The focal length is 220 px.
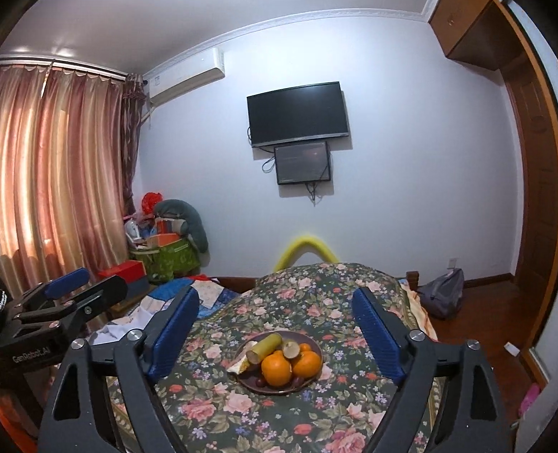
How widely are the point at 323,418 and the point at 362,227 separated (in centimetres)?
147.5

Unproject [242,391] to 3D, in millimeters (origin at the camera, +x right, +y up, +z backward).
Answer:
(-69, -323, -343)

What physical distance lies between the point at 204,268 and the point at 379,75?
230.6cm

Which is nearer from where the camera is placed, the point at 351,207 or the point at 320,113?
the point at 320,113

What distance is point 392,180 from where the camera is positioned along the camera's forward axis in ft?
4.805

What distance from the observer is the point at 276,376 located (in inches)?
13.36

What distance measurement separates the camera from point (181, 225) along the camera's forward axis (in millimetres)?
1756

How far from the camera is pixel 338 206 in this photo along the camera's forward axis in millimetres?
1611

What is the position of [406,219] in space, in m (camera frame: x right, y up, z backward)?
(0.966, 0.059, -1.491)

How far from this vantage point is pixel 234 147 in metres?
1.726

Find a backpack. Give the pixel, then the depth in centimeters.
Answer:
[442,292], 116.5 centimeters

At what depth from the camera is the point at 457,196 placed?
1330 millimetres

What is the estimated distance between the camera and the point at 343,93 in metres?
1.419

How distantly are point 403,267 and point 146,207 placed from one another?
2436 millimetres

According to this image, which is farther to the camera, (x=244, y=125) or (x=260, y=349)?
(x=244, y=125)

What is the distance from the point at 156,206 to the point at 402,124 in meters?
2.203

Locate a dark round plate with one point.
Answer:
[315,348]

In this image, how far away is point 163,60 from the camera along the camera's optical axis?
1.634 meters

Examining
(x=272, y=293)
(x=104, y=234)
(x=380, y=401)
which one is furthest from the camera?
(x=104, y=234)
